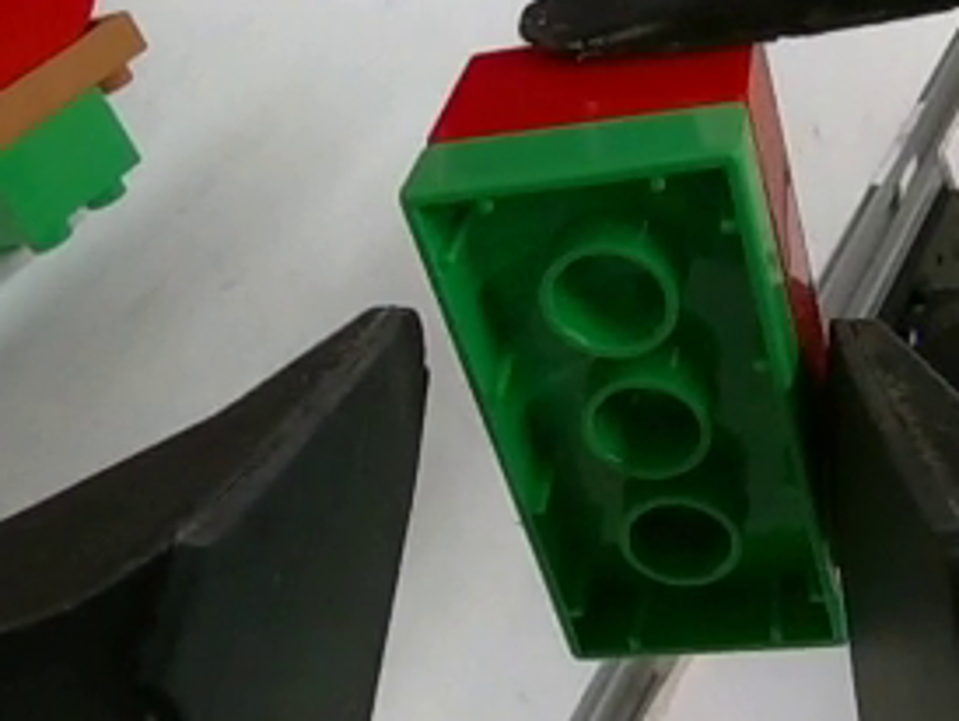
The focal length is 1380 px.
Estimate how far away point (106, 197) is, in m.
0.293
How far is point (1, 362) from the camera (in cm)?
29.9
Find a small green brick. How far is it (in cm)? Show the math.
Pixel: (75, 159)
Edges: (8, 147), (69, 232)
Size in the image = √((69 - 8)² + (232 - 147)²) = 105 px
Actual size ≈ 2.1 cm
Depth = focal length · actual size / size in the image = 1380 · 2.1 / 105 = 27.6 cm
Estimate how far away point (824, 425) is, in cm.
14.2
